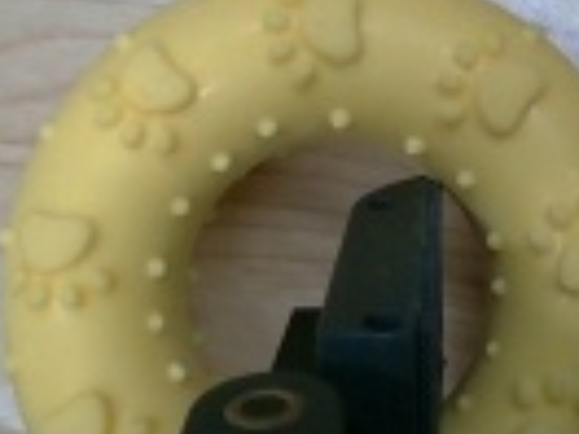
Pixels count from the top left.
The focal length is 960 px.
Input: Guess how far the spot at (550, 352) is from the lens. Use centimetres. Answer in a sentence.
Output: Along the camera's viewing axis, the spot at (550, 352) is 8.6 centimetres out.
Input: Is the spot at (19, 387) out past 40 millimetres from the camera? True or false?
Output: True.
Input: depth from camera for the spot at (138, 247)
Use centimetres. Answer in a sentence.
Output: The spot at (138, 247) has a depth from the camera of 9.1 centimetres.
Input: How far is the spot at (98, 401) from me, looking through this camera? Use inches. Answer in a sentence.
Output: The spot at (98, 401) lies at roughly 3.6 inches from the camera.
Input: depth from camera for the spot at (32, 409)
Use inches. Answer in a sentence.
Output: The spot at (32, 409) lies at roughly 3.6 inches from the camera.
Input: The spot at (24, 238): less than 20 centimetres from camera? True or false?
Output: True.
